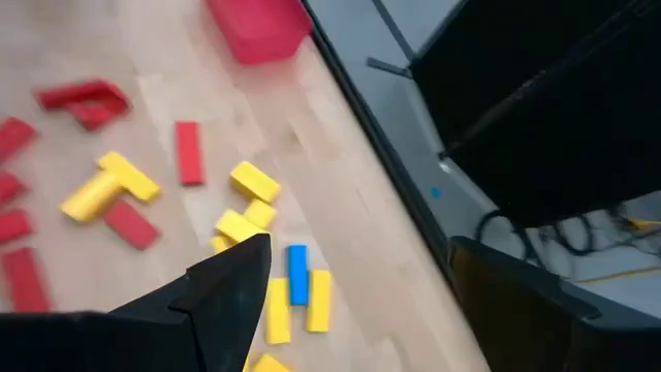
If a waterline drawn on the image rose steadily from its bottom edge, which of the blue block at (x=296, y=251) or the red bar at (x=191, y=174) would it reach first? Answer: The blue block
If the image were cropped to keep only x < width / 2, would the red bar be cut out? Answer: No
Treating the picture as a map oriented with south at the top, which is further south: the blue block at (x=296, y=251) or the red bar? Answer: The red bar
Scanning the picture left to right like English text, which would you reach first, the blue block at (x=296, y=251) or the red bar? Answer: The red bar
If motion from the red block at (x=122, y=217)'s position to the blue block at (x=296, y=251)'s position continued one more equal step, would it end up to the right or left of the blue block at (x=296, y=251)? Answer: Right
